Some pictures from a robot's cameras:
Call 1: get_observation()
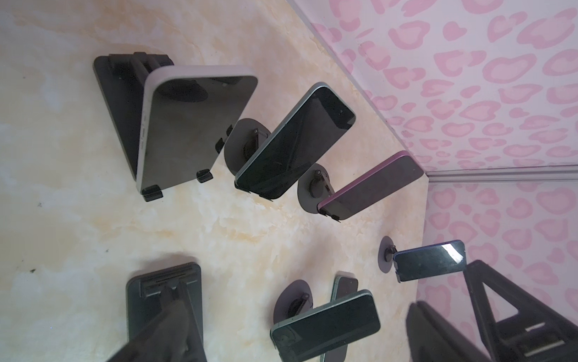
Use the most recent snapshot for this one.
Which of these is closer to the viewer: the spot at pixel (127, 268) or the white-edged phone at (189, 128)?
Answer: white-edged phone at (189, 128)
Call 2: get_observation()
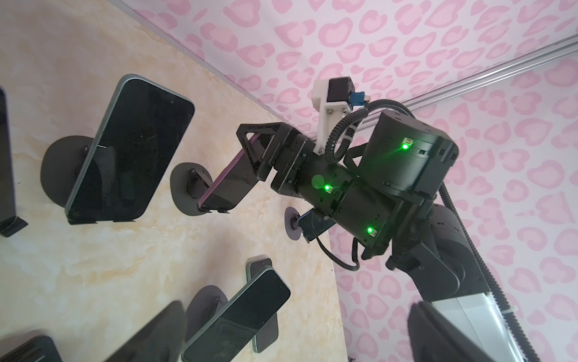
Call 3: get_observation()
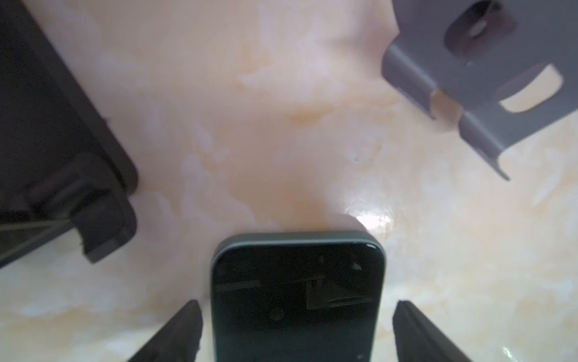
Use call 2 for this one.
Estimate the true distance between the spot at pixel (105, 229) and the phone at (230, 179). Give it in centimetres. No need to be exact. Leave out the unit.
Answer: 15
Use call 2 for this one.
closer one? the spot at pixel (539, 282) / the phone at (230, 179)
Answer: phone at (230, 179)
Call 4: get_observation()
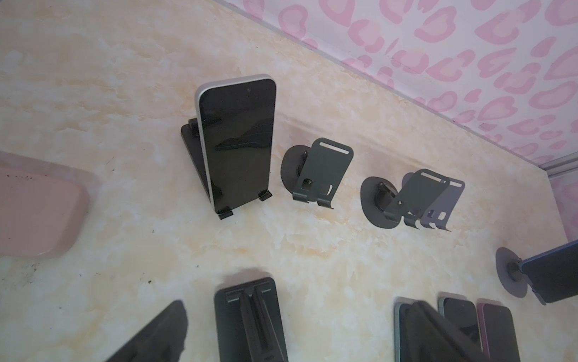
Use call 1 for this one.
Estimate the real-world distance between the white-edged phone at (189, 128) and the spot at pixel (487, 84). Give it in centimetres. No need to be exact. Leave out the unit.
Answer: 57
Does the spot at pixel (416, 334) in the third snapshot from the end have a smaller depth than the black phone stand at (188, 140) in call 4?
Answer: yes
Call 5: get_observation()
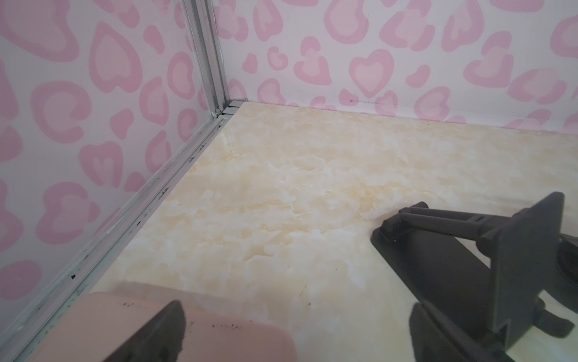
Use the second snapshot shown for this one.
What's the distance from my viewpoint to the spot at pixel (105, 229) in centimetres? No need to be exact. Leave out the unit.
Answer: 28
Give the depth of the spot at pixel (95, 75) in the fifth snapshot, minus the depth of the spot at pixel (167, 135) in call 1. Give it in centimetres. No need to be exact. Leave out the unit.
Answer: 11
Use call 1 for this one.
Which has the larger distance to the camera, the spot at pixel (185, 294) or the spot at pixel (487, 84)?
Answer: spot at pixel (487, 84)
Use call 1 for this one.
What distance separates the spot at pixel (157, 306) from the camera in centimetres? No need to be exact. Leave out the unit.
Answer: 25
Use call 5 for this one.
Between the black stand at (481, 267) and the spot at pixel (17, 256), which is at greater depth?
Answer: spot at pixel (17, 256)
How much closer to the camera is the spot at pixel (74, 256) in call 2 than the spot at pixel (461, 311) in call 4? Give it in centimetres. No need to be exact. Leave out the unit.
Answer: 11
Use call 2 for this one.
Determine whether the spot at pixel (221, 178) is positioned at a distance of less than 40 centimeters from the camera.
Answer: yes
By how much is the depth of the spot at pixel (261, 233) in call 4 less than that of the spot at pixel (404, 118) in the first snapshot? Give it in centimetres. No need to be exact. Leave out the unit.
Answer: 31
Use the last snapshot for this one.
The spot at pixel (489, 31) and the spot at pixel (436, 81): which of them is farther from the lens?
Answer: spot at pixel (436, 81)
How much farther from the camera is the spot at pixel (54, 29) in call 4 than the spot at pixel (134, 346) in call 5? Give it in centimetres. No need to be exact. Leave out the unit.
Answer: 24
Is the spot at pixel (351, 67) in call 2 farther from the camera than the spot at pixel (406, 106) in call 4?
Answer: yes
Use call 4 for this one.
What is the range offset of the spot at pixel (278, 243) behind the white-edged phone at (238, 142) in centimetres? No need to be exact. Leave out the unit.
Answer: 9
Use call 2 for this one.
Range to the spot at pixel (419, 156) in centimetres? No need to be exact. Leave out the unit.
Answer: 20
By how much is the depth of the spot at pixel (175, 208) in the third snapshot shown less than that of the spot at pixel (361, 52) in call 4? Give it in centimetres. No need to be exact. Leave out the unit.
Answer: 39
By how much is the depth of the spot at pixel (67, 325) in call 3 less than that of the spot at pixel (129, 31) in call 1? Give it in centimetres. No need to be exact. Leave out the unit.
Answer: 14
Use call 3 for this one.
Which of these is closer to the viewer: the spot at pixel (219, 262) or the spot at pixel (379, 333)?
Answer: spot at pixel (219, 262)
